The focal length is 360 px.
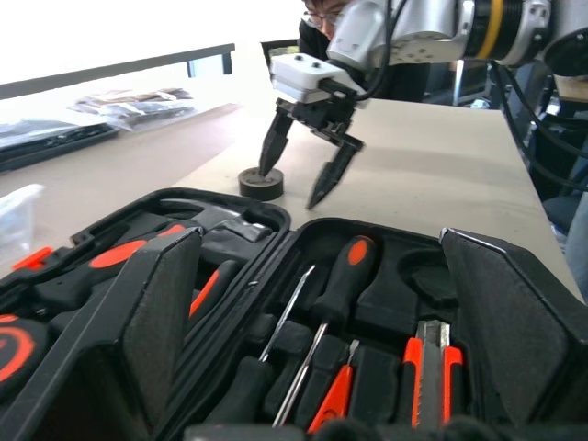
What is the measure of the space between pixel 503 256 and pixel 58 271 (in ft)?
0.855

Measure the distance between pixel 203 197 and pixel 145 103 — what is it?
0.366 meters

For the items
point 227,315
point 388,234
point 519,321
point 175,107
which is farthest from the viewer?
point 175,107

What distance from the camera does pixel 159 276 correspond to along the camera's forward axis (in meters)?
0.072

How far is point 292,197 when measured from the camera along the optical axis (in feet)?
1.248

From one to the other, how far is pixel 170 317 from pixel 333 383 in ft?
0.406

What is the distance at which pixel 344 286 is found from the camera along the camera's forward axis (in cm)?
23.0

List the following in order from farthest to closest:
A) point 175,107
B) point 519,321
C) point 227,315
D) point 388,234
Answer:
point 175,107
point 388,234
point 227,315
point 519,321

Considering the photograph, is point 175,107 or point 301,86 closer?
point 301,86

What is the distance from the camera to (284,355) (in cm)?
19.2

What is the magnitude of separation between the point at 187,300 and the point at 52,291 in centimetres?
18.1

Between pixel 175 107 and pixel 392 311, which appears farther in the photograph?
pixel 175 107

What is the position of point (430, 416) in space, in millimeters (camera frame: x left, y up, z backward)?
(-63, -90, -164)

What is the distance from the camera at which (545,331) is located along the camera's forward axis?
0.203ft

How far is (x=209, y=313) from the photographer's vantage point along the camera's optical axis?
0.203 metres

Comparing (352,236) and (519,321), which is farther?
(352,236)

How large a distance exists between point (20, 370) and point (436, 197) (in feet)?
1.194

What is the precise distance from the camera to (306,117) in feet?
1.044

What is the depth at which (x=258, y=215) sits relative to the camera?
1.009 feet

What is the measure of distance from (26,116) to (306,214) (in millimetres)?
512

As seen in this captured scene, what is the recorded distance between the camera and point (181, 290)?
0.280 ft

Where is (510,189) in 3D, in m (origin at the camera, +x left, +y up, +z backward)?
(-0.242, 0.035, -0.400)

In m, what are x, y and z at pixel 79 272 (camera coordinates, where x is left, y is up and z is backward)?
(0.141, -0.034, -0.237)
